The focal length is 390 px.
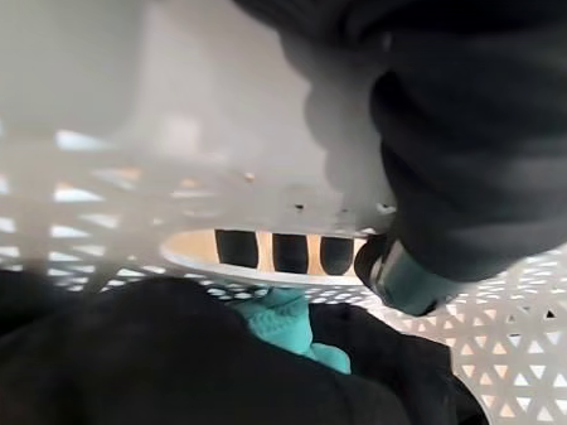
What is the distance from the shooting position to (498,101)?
0.05 m

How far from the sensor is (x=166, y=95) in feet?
0.23

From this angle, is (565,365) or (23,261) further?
(565,365)

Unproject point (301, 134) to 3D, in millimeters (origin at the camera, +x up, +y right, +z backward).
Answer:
(15, 4, -78)

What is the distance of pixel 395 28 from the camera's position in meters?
0.05

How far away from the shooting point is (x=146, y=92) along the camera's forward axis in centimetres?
6.8

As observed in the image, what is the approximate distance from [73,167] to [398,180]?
5.9cm

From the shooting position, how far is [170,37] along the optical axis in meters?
0.07

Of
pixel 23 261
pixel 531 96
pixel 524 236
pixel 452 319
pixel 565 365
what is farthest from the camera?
pixel 452 319

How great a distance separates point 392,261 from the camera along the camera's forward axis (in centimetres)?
9.5

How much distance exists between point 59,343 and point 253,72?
7.2 cm

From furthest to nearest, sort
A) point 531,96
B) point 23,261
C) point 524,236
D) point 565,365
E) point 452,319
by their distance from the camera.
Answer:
point 452,319, point 565,365, point 23,261, point 524,236, point 531,96

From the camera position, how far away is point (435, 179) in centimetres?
6.5

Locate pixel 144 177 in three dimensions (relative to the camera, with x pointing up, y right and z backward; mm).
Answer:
(6, -26, -77)

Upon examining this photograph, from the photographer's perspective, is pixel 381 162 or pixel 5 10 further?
pixel 381 162

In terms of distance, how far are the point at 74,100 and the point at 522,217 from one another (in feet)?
0.25

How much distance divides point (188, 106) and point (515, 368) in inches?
8.33

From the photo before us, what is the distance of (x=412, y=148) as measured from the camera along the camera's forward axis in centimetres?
6.4

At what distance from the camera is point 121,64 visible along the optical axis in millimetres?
65

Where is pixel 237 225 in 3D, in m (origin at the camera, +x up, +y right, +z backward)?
(-0.003, -0.011, -0.095)

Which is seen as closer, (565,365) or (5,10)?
(5,10)

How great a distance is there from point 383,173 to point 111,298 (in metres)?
0.07

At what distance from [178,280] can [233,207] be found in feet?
0.13
